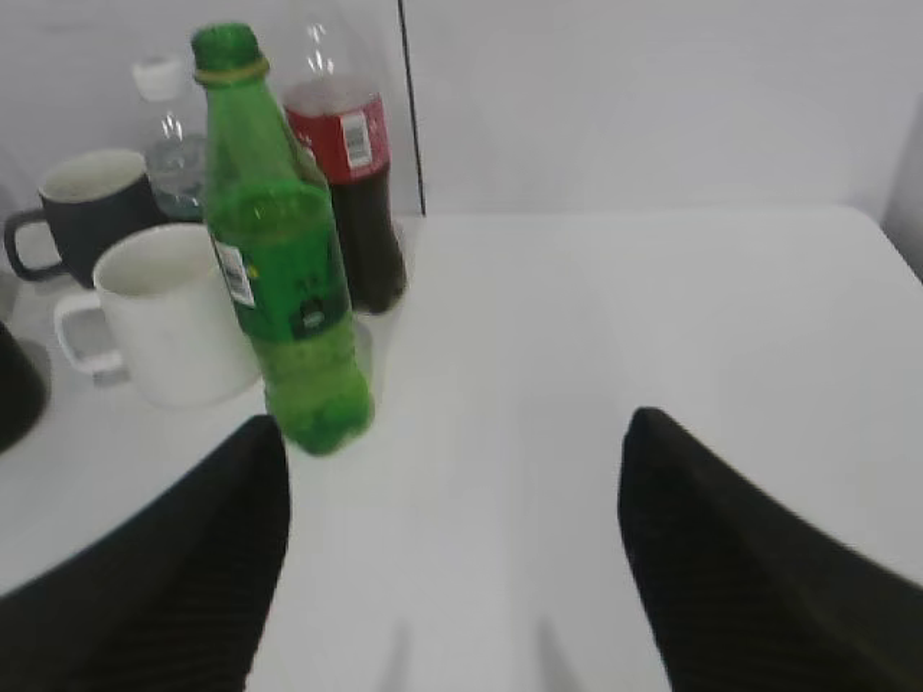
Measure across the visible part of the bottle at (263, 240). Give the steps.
True size: about 5.1 cm
Edge pixels: (217, 256), (333, 218)
Size in pixels = sqrt((333 - 217)^2 + (256 - 218)^2) = 122 px
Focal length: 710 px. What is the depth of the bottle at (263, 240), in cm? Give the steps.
Distance from the camera = focal length * true size / size in pixels = 710 * 5.1 / 122 = 29.7 cm
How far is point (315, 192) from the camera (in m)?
0.30
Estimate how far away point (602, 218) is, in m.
0.59
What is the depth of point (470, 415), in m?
0.43
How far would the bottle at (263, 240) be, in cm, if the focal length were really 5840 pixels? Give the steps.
Distance from the camera = focal length * true size / size in pixels = 5840 * 5.1 / 122 = 244.1 cm
